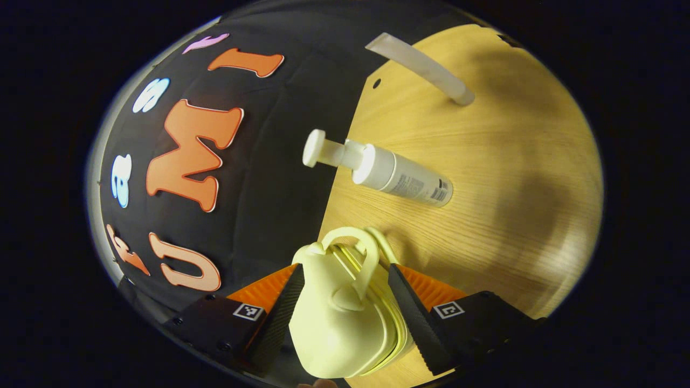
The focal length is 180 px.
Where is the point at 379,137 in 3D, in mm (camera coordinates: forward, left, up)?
(400, -89, 169)

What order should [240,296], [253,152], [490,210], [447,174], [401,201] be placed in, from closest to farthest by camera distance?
[240,296], [490,210], [447,174], [401,201], [253,152]

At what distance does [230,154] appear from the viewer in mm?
449

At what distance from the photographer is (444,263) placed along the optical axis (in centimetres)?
17.5

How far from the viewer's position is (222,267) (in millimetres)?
483

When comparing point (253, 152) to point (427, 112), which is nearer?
point (427, 112)

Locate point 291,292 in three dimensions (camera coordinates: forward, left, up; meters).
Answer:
(0.102, 0.038, -0.077)

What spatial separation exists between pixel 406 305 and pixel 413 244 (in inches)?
6.30

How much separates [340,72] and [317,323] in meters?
0.83

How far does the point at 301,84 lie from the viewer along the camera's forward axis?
0.48 m

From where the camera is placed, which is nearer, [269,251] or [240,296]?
[240,296]

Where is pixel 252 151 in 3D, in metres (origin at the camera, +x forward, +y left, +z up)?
(0.486, 0.299, 0.171)

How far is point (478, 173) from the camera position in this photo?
16.2 centimetres

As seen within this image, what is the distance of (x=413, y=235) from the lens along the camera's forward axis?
0.789ft

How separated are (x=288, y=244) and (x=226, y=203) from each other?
27.4 cm

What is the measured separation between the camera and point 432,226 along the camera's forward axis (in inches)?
8.42

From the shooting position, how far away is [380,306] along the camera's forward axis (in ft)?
0.49

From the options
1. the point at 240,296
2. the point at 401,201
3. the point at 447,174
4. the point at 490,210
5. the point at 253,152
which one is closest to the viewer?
the point at 240,296

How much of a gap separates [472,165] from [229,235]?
2.252ft

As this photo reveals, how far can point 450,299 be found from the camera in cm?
7.2

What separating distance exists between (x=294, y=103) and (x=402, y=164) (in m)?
0.53

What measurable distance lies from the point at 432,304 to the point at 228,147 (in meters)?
0.61
